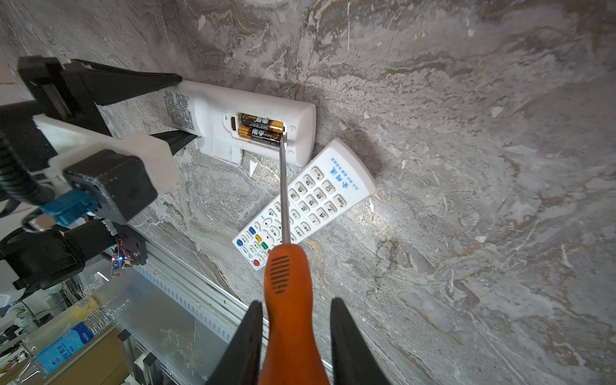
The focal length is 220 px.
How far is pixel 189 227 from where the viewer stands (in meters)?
0.33

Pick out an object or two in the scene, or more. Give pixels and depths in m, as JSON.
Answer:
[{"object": "orange-handled screwdriver", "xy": [287, 283], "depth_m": 0.084}]

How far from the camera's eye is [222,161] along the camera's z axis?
9.70 inches

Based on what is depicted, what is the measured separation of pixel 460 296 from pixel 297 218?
15.3 cm

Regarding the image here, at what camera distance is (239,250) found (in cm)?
26.5

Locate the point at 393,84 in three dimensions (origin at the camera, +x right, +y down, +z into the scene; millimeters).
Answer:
(70, -68, 150)

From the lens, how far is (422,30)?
13.3 cm

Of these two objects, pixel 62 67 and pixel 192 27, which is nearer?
pixel 62 67

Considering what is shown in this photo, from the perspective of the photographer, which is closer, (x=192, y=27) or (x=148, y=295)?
(x=192, y=27)

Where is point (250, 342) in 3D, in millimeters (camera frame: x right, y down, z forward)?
(-14, 46, 69)

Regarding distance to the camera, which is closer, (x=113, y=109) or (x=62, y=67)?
(x=62, y=67)

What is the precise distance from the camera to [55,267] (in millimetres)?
335

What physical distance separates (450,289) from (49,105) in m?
0.33

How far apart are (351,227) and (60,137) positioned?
225mm

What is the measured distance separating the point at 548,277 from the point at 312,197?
0.17 metres

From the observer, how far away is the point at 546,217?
0.458 feet

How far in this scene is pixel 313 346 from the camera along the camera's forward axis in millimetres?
75

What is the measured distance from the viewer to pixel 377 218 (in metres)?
0.19
